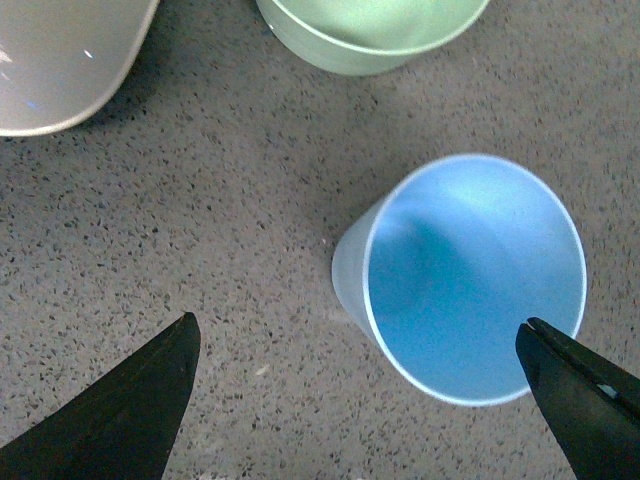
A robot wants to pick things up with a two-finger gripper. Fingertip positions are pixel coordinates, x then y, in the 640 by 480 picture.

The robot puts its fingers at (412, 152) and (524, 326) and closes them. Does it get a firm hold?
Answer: Yes

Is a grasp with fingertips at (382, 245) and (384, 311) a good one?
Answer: No

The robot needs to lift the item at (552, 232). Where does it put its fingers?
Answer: [[378, 186], [387, 372]]

